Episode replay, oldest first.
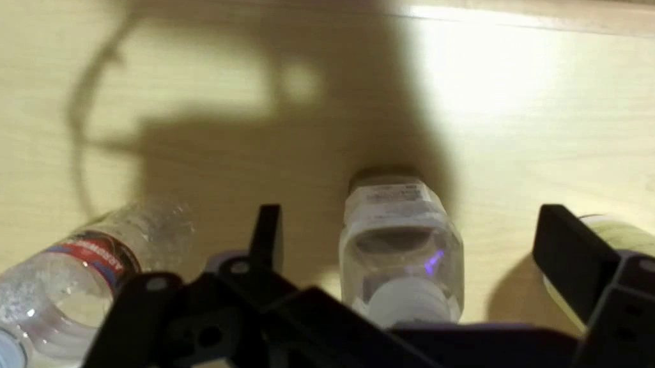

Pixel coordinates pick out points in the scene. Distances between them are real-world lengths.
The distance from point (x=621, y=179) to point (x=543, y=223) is 11 inches.
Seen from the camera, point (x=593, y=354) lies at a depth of 3 inches.
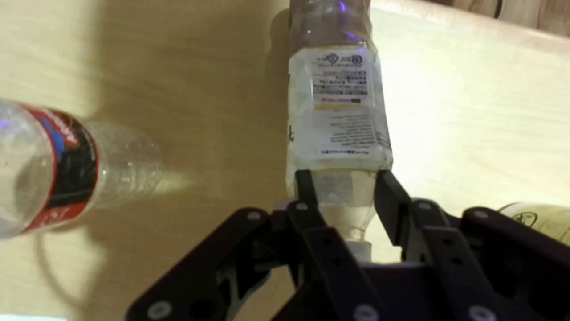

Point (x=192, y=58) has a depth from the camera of 12 inches.
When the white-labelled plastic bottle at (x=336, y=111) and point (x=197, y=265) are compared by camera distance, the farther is the white-labelled plastic bottle at (x=336, y=111).
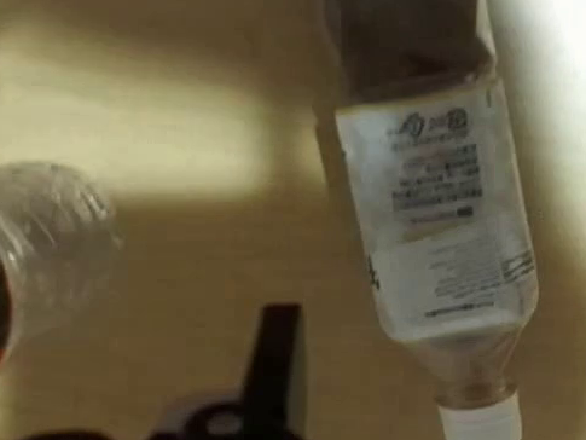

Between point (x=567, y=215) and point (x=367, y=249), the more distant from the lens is point (x=567, y=215).
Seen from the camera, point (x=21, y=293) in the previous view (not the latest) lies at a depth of 12 inches.
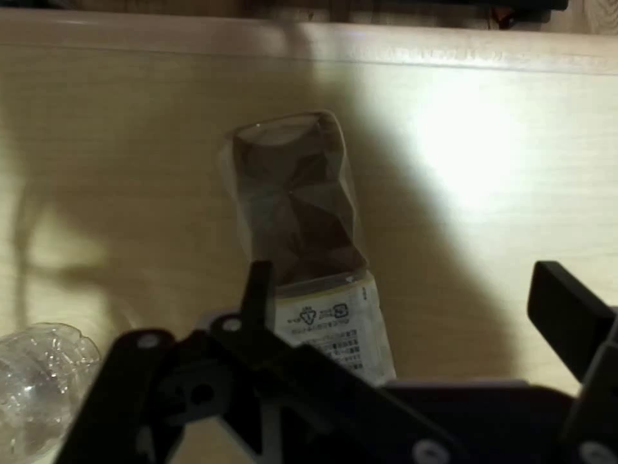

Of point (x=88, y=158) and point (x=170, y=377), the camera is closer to point (x=170, y=377).
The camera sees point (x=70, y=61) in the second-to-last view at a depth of 15 inches.
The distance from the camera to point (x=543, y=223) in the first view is 6 inches.
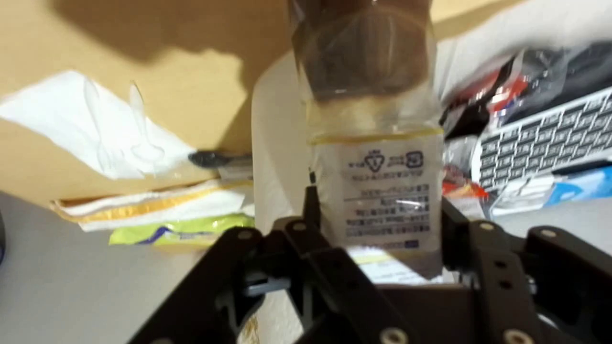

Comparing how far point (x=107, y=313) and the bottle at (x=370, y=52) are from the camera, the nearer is the bottle at (x=370, y=52).
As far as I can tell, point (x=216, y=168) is 17 inches from the camera.
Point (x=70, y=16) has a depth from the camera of 10 inches.
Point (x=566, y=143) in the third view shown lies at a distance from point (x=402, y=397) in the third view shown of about 5 inches.
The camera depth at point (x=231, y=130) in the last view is 15 inches.
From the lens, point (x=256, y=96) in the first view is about 15 inches away.
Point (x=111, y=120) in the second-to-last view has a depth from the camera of 11 inches.
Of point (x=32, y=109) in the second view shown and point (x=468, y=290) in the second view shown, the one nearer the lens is point (x=468, y=290) in the second view shown.
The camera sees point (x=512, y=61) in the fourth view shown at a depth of 11 inches.
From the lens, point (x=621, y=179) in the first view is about 15 inches away.
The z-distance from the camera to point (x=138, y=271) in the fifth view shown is 32 inches.
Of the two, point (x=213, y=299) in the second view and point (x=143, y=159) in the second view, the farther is point (x=143, y=159) in the second view.
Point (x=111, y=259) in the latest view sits 33 inches from the camera.
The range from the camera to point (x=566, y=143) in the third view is 14 inches.
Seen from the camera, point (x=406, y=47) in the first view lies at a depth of 15 inches.
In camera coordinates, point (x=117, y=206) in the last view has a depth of 19 inches.
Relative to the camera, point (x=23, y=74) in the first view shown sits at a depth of 16 inches.
